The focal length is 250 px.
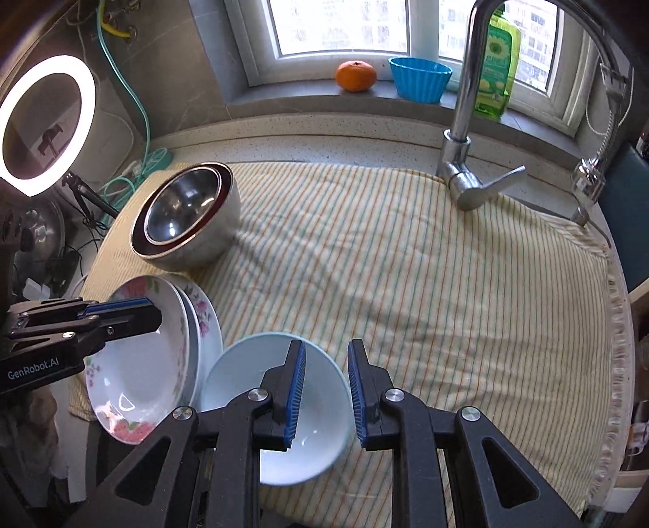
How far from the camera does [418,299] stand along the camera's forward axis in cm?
23.0

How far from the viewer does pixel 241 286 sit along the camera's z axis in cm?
26.0

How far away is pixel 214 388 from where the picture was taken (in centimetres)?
16.2

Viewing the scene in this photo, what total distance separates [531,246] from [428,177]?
6.68 inches

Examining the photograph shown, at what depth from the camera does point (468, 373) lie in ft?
0.634

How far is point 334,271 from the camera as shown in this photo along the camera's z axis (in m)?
0.252

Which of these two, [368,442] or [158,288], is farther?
[158,288]

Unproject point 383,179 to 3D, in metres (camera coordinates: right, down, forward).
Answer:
(0.076, -0.137, 0.309)

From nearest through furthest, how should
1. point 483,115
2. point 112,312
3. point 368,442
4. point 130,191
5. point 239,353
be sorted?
point 368,442
point 112,312
point 239,353
point 483,115
point 130,191

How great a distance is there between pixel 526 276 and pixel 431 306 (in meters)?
0.134

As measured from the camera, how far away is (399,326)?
0.725 feet

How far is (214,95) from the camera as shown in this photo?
389mm

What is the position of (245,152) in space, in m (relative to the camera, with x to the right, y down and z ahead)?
(-0.166, -0.264, 0.447)

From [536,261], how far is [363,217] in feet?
0.745

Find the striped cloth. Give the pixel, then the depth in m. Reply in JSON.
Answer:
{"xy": [405, 264], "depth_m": 0.248}

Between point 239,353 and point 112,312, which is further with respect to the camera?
point 239,353

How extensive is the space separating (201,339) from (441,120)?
48.5cm

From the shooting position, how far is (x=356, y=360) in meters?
0.104
